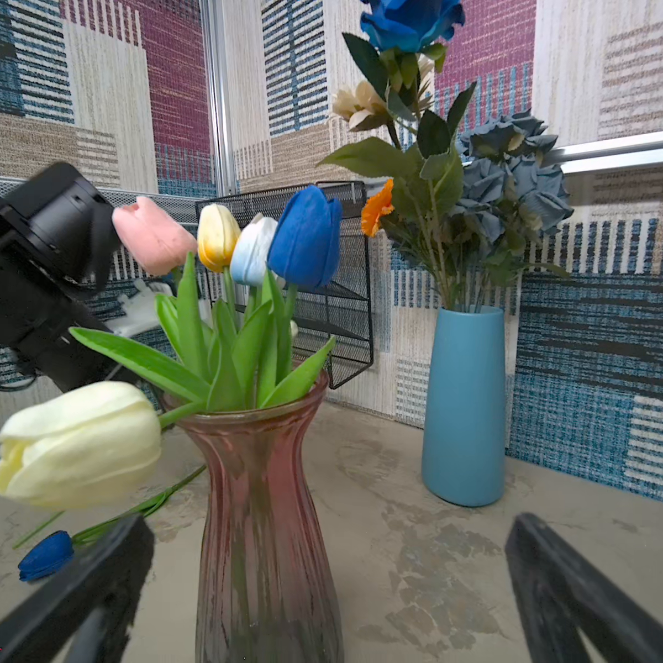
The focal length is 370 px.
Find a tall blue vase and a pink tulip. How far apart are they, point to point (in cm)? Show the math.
Tall blue vase: pixel (465, 440), depth ≈ 42.4 cm
Pink tulip: pixel (156, 238), depth ≈ 22.0 cm
Gap in the image plane ≈ 30.8 cm
Depth gap = 42.4 − 22.0 = 20.4 cm
Distance = √(gap in the image plane² + depth gap²) = √(30.8² + 20.4²) = 36.9 cm
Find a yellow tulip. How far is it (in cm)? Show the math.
Pixel: (219, 229)
Edges: (210, 270), (223, 206)
Size in pixels = √((223 − 210)² + (270 − 206)²) = 65 px
True size ≈ 4.5 cm
Depth = focal length × true size / size in pixels = 370 × 4.5 / 65 = 25.6 cm
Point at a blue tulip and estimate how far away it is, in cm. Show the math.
Pixel: (303, 252)
Edges: (277, 225), (339, 246)
Size in pixels = √((339 − 277)² + (246 − 225)²) = 65 px
True size ≈ 3.2 cm
Depth = focal length × true size / size in pixels = 370 × 3.2 / 65 = 18.2 cm
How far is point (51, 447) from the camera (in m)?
0.140
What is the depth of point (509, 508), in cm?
44.2
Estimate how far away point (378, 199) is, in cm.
46.4
